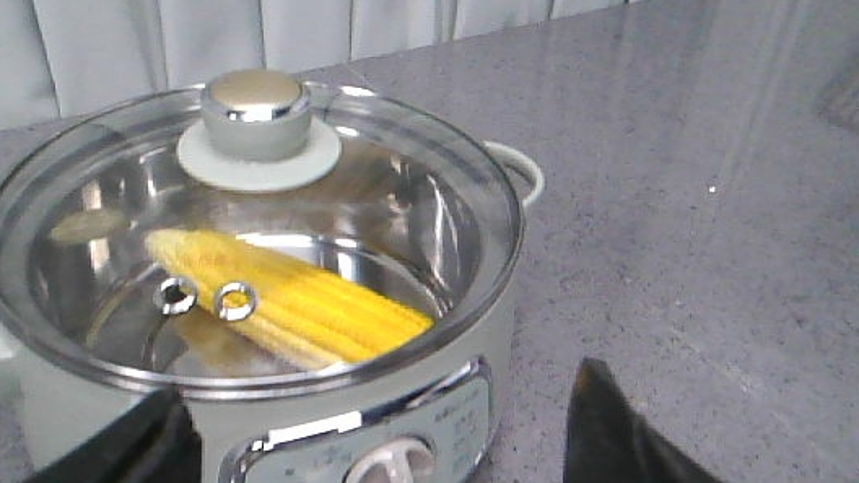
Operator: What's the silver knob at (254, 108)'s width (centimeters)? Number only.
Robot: 4.3
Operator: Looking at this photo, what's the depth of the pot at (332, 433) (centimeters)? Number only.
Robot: 28.5
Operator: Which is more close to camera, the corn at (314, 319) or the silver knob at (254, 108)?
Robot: silver knob
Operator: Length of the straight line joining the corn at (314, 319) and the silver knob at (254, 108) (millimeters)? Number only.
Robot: 105
